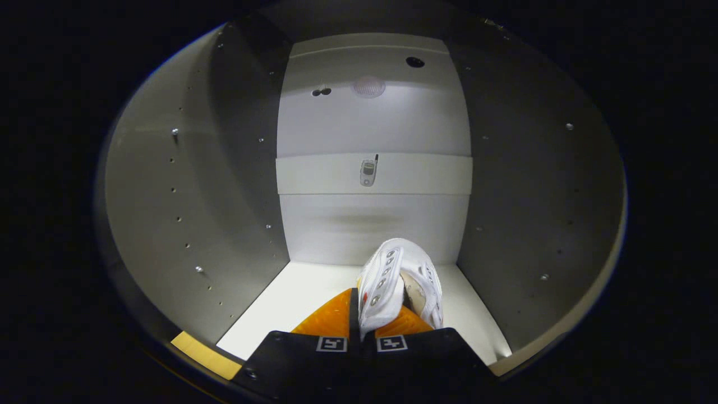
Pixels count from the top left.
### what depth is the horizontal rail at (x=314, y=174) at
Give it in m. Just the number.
0.292

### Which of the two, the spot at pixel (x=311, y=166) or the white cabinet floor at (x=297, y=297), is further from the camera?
spot at pixel (x=311, y=166)

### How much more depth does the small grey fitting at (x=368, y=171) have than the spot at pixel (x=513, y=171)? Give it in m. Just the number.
0.126

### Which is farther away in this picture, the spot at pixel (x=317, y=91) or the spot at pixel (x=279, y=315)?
spot at pixel (x=317, y=91)

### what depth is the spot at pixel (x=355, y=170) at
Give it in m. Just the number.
0.285

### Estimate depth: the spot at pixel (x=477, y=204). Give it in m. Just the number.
0.253

